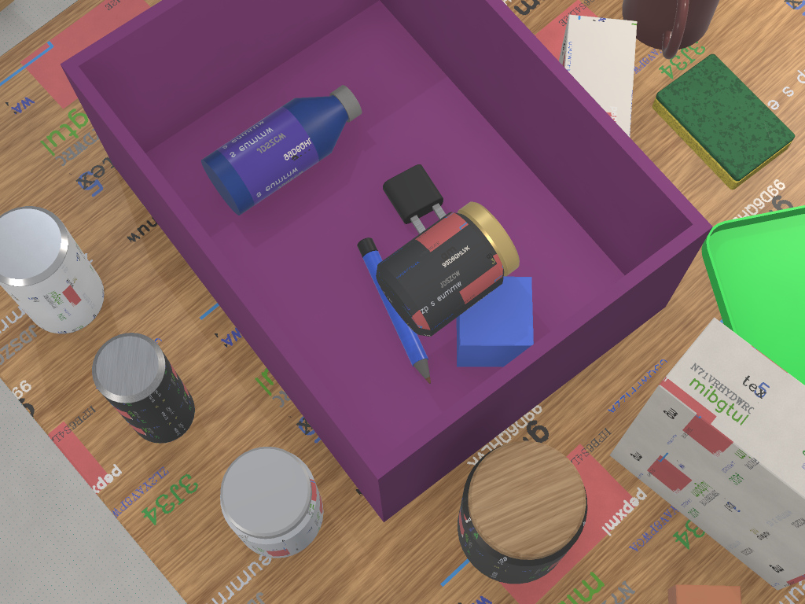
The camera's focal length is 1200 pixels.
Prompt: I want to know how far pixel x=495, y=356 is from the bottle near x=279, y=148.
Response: ~252 mm

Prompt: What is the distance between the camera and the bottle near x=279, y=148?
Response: ~1008 mm

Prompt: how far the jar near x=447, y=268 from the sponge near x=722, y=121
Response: ~321 mm

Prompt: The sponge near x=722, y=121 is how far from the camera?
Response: ~1050 mm

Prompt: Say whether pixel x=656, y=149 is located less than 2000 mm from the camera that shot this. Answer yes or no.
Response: yes

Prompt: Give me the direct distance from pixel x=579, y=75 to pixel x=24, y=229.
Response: ~467 mm

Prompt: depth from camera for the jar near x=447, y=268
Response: ~894 mm

